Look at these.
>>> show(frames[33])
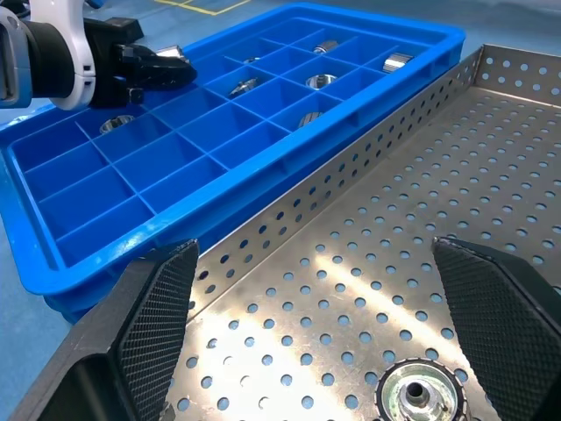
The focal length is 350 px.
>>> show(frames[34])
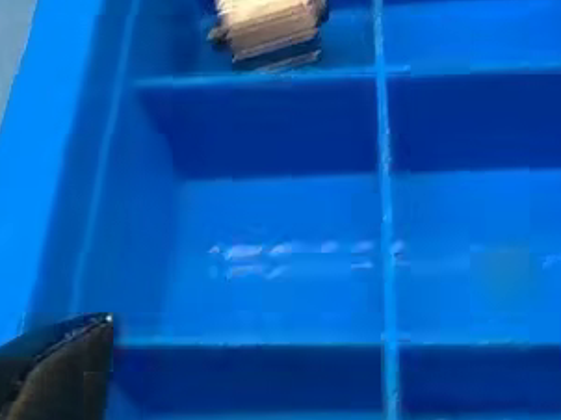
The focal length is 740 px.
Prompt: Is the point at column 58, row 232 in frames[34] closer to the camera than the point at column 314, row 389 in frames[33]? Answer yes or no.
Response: Yes

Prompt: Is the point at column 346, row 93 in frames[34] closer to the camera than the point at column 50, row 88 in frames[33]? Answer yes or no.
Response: Yes

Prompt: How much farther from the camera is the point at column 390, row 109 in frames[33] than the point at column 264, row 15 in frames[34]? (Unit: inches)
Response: 4.7 inches

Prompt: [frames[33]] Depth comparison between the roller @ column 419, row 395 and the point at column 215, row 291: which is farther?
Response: The point at column 215, row 291

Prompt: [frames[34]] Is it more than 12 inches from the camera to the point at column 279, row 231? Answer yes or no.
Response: No

